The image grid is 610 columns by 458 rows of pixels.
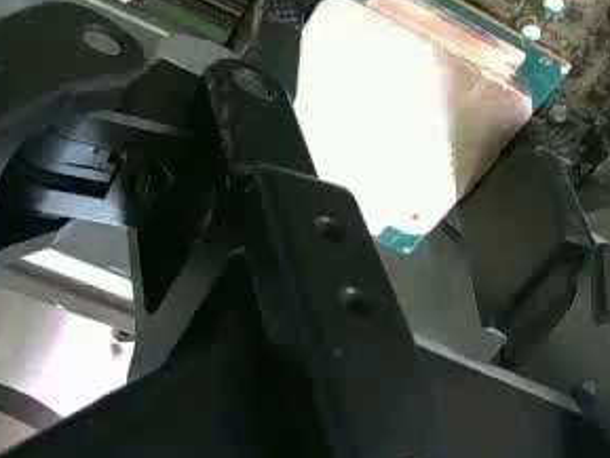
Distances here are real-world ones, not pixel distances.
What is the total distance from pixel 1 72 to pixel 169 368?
0.038 m

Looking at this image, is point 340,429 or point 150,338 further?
point 150,338

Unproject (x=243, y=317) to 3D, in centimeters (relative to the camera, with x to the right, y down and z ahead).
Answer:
(-0.6, 0.8, 8.3)

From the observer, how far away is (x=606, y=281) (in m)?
0.112

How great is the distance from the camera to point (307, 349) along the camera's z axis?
72mm

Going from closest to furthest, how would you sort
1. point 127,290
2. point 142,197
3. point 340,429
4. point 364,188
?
point 340,429 < point 142,197 < point 364,188 < point 127,290

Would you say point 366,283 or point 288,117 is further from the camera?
point 288,117

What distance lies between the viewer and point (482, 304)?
0.137 metres

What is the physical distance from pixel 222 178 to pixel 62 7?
0.104ft

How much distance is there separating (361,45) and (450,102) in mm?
19

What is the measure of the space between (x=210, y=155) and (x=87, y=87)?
0.016 meters

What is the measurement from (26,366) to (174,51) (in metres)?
0.308

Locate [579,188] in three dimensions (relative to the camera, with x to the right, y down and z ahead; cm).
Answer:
(12.3, -1.8, 37.0)

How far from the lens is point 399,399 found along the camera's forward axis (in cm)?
7.0

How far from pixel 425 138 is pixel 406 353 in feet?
0.247

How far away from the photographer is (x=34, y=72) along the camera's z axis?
91 mm

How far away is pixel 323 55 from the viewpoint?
13.5cm

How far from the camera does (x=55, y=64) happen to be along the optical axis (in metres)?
0.094

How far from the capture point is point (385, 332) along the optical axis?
0.077 meters

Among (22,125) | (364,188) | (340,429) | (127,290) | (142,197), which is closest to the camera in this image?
(340,429)

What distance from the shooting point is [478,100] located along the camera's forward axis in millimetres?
139

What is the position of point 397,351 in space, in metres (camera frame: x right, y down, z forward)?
(0.008, 0.011, 0.075)

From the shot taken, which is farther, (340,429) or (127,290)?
(127,290)
